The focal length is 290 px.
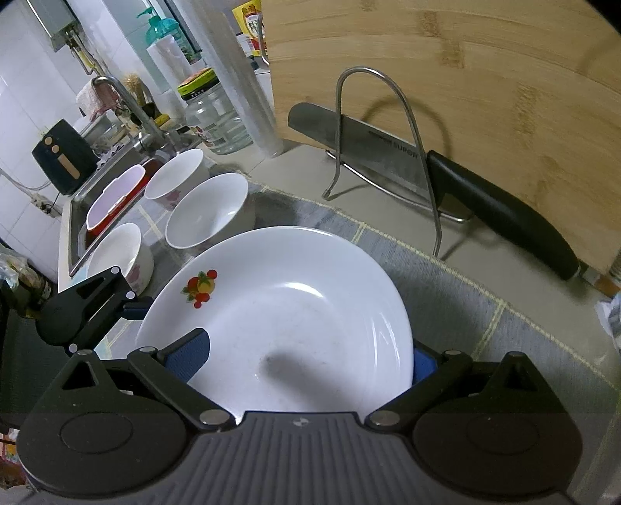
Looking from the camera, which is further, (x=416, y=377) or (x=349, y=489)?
(x=416, y=377)

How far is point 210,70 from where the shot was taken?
37.5 cm

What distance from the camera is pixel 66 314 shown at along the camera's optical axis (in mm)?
164

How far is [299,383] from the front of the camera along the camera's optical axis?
0.483 ft

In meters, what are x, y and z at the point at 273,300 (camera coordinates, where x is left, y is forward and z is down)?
(0.017, 0.177, 0.022)

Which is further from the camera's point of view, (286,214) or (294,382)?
(286,214)

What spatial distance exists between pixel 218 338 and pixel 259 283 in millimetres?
44

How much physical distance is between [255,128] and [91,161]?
100.3 cm

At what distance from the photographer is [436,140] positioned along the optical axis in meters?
0.178

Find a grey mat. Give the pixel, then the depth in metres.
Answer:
[486,310], 0.184 metres

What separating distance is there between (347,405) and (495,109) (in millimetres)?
194

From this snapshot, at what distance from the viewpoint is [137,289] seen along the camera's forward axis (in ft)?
1.029

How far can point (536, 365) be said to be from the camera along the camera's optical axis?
0.473 ft

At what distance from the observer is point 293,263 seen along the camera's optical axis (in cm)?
17.3

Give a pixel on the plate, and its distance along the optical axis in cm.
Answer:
(295,310), 16.9 cm

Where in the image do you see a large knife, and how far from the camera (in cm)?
(388, 152), 20.7 cm

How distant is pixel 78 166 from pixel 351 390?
1.258m

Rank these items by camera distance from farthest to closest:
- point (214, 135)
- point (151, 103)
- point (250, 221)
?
point (151, 103)
point (214, 135)
point (250, 221)

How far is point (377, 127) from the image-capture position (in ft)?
0.689

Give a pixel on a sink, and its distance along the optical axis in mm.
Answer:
(77, 217), 741 mm

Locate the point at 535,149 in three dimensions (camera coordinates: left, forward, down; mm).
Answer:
(-145, 123, -71)
